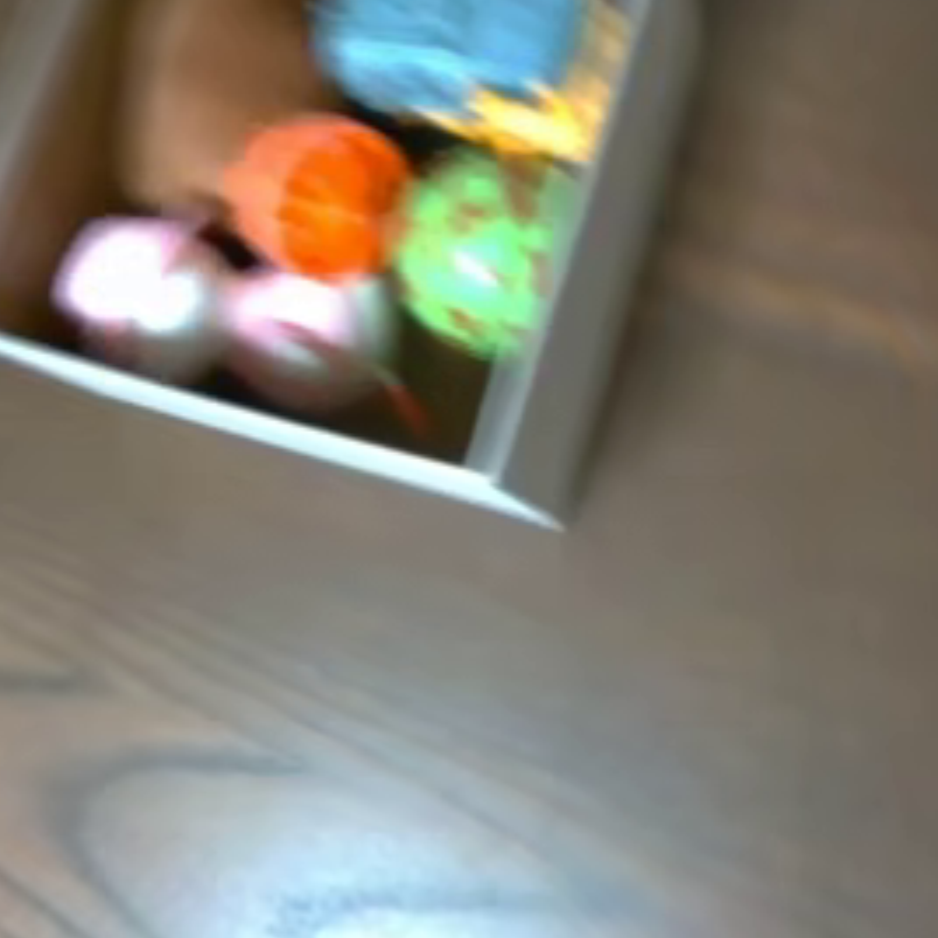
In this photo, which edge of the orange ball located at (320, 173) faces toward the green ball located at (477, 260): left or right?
right
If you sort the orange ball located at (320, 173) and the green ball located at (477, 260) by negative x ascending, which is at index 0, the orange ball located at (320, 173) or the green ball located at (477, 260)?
the green ball
